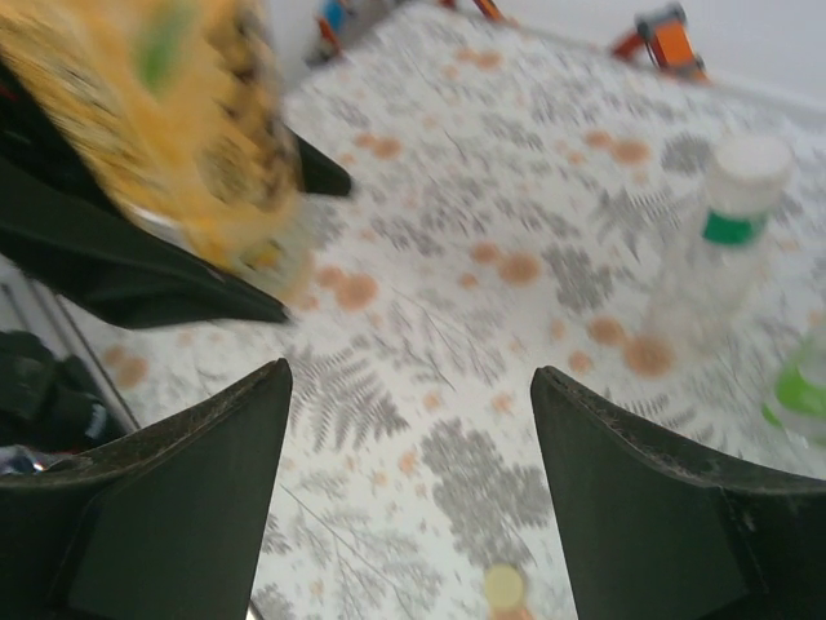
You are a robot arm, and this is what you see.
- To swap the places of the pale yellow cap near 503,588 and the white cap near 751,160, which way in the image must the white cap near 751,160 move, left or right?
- left
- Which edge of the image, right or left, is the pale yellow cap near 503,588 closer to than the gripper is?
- right
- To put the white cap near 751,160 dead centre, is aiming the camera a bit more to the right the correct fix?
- yes
